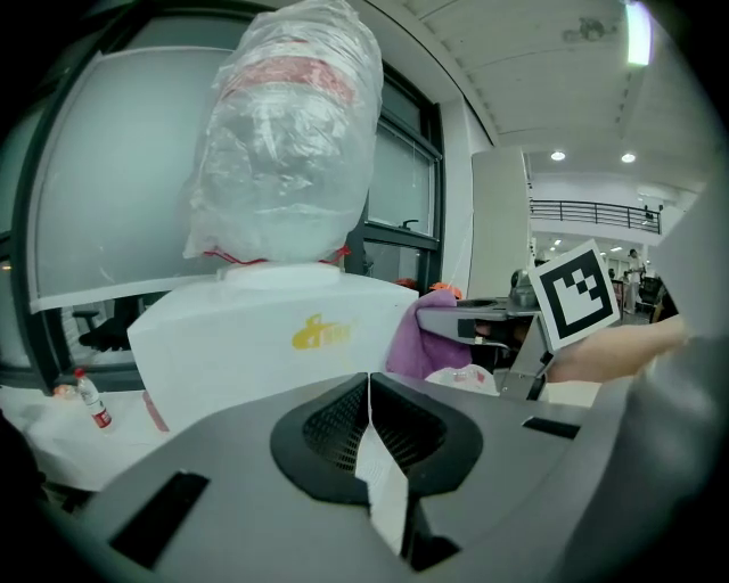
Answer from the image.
Does the surface at column 445, row 207 or the cloth @ column 419, row 337 sit farther from the camera?
A. the surface at column 445, row 207 B. the cloth @ column 419, row 337
=> A
how far away is the cloth @ column 419, row 337 from the surface at column 401, row 356
A. 3.2 centimetres B. 8.4 centimetres C. 5.2 centimetres D. 2.0 centimetres
=> A
What's the range from the camera to the surface at column 401, row 356?
A. 19.7 centimetres B. 9.2 centimetres
=> A
What distance separates the surface at column 262, row 190 from the camera?
A. 6.9 centimetres B. 12.3 centimetres
=> B
Is the surface at column 471, row 205 less than 200 centimetres out from the lens?
A. No B. Yes
=> B
Which is the closer of the two, the surface at column 277, row 204 or the surface at column 374, row 328?
A. the surface at column 277, row 204 B. the surface at column 374, row 328
=> A
Say the depth of the surface at column 335, row 336.
A. 6.9 centimetres B. 3.2 centimetres C. 14.9 centimetres D. 1.5 centimetres
=> C
